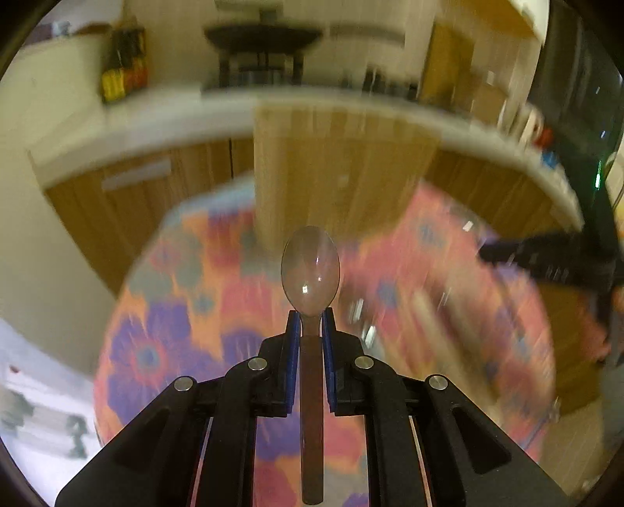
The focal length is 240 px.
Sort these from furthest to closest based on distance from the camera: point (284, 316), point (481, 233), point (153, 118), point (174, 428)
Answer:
point (481, 233), point (153, 118), point (284, 316), point (174, 428)

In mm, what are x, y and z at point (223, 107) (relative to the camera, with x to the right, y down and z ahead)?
(-130, -224, 285)

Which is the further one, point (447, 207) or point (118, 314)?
point (447, 207)

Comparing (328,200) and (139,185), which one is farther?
(139,185)

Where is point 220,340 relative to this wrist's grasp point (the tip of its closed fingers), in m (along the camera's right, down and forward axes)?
(-0.079, 0.036, 0.058)

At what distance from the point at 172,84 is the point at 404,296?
81.0cm

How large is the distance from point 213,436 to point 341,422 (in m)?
0.150

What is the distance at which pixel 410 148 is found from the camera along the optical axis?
196mm

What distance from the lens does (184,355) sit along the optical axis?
17.2cm

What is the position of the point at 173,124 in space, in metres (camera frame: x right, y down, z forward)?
(-0.206, -0.200, 0.273)

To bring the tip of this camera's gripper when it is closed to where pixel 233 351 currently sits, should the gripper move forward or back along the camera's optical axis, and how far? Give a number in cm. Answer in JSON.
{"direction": "forward", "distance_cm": 5.4}

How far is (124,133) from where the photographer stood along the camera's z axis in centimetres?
24.3

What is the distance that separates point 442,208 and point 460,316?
21.6 cm

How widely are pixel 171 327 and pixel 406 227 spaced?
31.5 cm

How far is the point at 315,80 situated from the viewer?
0.526 metres

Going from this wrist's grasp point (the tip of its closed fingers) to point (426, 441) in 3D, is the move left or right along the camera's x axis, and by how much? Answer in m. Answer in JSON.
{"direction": "right", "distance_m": 0.035}

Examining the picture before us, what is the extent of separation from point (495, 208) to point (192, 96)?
3.770ft

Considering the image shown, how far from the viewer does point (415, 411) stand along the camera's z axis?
0.208ft

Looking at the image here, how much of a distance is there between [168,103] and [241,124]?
16.7 cm

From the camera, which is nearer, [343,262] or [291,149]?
[291,149]

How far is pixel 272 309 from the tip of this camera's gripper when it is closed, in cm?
9.4

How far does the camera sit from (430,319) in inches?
9.05

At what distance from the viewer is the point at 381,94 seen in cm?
54.6

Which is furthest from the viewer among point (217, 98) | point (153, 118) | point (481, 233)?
point (481, 233)

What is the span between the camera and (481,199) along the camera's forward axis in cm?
72.8

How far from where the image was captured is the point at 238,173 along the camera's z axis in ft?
1.298

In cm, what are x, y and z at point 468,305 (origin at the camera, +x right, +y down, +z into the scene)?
(19.6, 5.9, 24.9)
